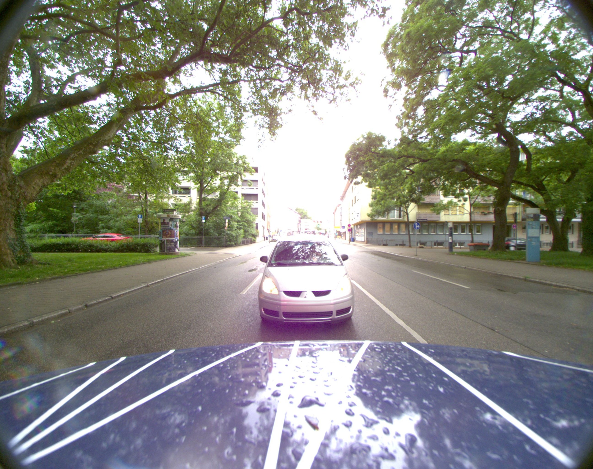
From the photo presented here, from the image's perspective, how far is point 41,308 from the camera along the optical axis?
15.4ft

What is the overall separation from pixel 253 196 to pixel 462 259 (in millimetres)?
40645

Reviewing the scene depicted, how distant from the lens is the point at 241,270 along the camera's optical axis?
10.1 metres

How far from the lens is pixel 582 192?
9677 millimetres

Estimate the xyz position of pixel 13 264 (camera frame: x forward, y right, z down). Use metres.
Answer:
(7.05, -9.62, 0.94)

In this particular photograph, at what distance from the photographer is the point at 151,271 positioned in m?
9.31

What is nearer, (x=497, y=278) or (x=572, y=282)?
(x=572, y=282)

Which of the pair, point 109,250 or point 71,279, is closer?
point 71,279

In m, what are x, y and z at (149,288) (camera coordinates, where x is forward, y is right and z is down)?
(6.74, -4.79, 1.66)

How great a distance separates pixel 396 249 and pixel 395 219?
12.9 metres

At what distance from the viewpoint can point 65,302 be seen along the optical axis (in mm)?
5093

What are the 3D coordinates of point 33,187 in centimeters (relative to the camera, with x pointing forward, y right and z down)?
(765, -971, -179)

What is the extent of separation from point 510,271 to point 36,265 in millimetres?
19241

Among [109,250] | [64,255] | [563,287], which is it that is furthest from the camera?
[109,250]

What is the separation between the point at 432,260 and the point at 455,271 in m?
3.93

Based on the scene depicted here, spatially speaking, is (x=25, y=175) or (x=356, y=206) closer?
(x=25, y=175)

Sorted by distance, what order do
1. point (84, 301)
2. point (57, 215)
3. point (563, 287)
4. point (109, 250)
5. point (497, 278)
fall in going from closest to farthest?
1. point (84, 301)
2. point (563, 287)
3. point (497, 278)
4. point (109, 250)
5. point (57, 215)

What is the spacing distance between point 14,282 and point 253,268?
7.52 m

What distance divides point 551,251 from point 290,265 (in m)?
21.7

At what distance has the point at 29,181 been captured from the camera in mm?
7575

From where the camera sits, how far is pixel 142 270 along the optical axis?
9441 mm

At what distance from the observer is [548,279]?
25.3 feet

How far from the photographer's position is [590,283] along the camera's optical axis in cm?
696
